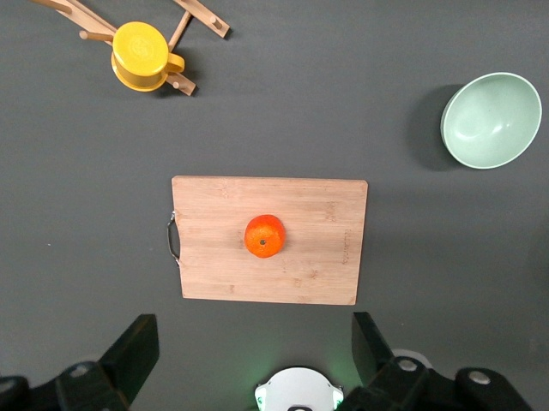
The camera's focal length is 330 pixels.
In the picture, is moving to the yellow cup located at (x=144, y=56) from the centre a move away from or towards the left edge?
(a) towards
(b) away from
a
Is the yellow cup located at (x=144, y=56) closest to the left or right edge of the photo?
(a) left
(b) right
a
